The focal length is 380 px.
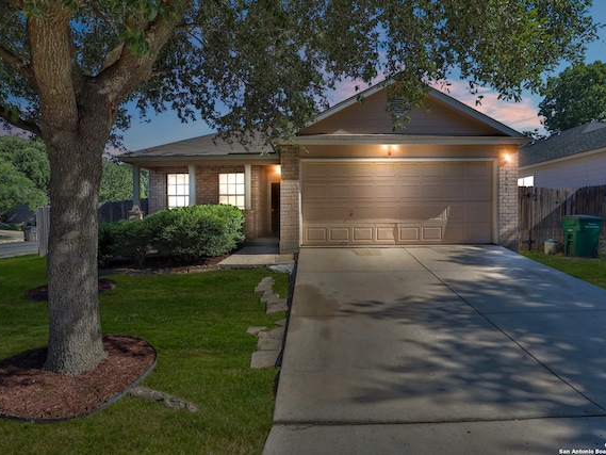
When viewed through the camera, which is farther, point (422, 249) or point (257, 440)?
point (422, 249)

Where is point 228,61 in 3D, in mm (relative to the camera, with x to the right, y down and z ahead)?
(-1273, -2840, 6556)

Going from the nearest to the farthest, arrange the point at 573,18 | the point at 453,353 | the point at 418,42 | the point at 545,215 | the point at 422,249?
the point at 453,353, the point at 418,42, the point at 573,18, the point at 422,249, the point at 545,215

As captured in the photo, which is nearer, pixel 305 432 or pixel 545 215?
pixel 305 432

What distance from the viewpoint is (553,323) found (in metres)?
4.81

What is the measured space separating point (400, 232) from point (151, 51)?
7.94 meters

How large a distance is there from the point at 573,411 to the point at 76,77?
5.63 meters

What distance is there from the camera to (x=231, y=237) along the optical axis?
36.8 feet

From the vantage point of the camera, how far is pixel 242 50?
6.35 meters

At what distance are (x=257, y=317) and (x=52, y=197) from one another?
3427 mm

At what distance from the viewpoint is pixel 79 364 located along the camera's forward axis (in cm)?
390

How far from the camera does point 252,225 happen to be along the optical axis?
13.9 meters

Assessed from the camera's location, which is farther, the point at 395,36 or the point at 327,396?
the point at 395,36

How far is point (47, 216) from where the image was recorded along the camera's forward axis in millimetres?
13870

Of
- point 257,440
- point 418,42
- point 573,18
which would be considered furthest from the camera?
point 573,18

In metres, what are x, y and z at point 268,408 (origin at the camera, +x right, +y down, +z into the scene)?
(-0.29, 1.56, 3.30)

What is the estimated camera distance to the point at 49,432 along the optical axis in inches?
120

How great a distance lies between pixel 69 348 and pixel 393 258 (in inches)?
263

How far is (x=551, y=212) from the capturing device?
1232 centimetres

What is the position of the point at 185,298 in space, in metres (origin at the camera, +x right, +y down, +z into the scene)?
(-2.27, 1.39, 7.46)

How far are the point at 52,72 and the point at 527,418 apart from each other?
5.02 m

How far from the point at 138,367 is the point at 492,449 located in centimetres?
340

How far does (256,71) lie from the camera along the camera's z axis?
6.54 meters
